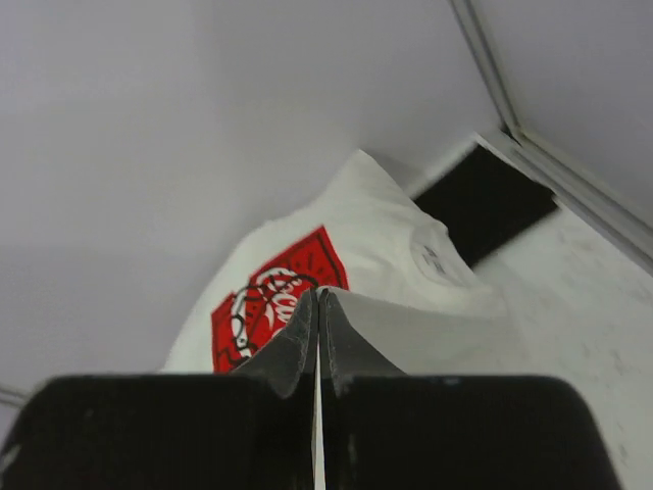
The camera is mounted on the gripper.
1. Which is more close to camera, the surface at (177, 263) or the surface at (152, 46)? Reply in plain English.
The surface at (177, 263) and the surface at (152, 46) differ in depth, and the closer of them is the surface at (152, 46).
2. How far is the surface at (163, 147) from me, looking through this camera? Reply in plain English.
From where the picture was taken, the surface at (163, 147) is about 63.5 cm away.
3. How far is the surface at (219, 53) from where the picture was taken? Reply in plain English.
The picture puts the surface at (219, 53) at a depth of 56.7 cm.
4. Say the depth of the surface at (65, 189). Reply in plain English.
The surface at (65, 189) sits 64.0 cm from the camera.
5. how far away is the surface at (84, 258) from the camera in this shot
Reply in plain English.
The picture puts the surface at (84, 258) at a depth of 73.2 cm.
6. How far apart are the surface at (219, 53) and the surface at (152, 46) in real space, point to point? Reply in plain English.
Going straight from the surface at (219, 53) to the surface at (152, 46) covers 9.0 cm.
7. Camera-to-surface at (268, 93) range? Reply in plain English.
Along the camera's viewing axis, the surface at (268, 93) is 61.8 cm out.
